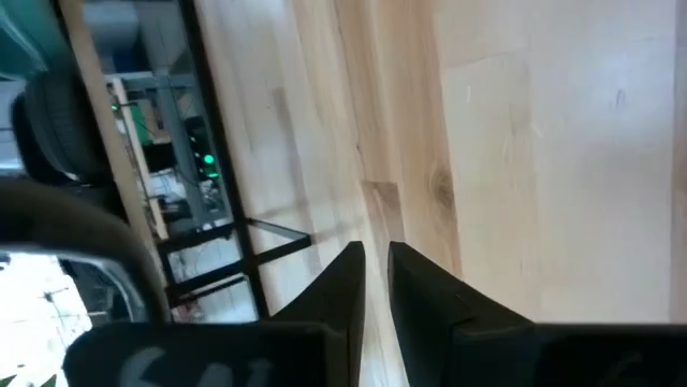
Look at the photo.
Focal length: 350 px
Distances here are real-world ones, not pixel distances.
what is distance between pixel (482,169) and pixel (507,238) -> ~3.5 cm.
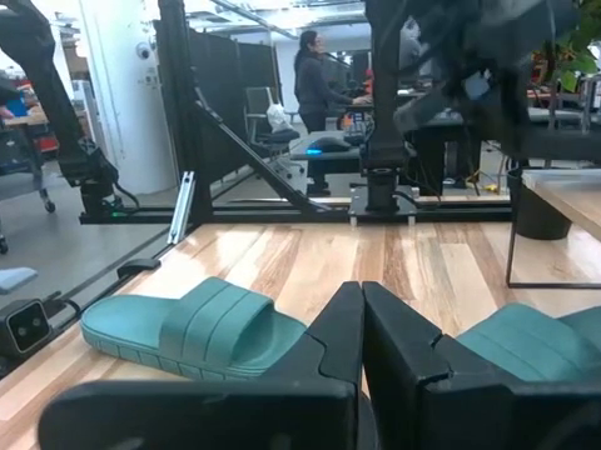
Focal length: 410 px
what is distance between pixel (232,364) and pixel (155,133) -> ~376.0 cm.
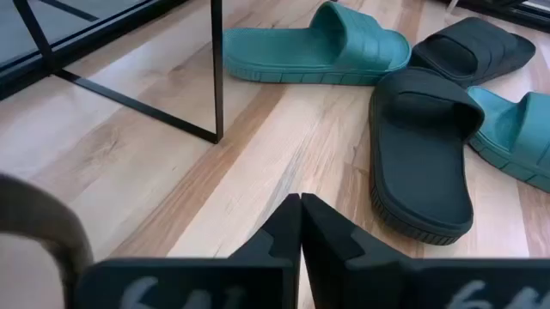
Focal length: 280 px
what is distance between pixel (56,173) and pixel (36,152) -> ~3.2 cm.
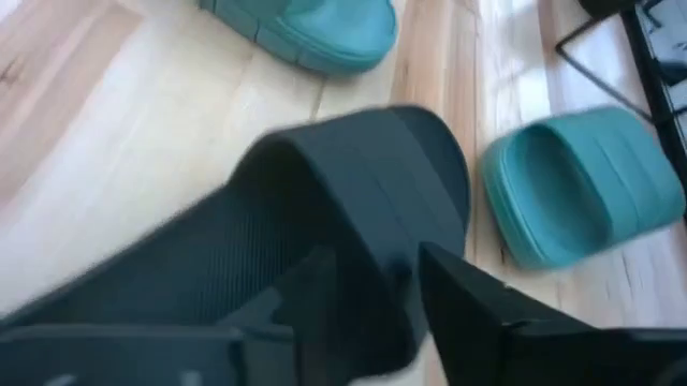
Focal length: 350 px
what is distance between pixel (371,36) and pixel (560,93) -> ~26.8 cm.
